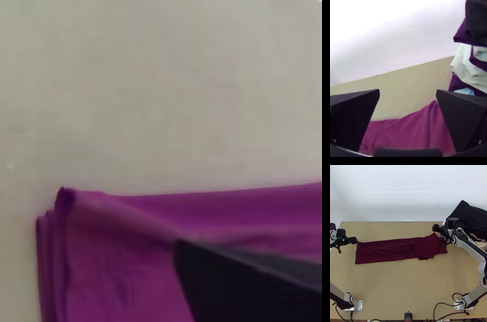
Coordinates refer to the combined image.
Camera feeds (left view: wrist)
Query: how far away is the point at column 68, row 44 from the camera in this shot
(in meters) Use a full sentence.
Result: The depth of the point at column 68, row 44 is 0.209 m.
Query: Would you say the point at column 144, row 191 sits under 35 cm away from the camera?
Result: Yes
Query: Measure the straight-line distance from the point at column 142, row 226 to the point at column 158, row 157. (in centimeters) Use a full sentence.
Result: The distance of the point at column 142, row 226 from the point at column 158, row 157 is about 4.4 cm.
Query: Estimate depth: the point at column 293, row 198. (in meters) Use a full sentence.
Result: From the lens, the point at column 293, row 198 is about 0.254 m away.
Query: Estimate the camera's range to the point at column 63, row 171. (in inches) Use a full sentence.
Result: The camera sees the point at column 63, row 171 at a depth of 7.4 in.
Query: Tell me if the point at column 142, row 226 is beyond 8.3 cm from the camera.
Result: Yes
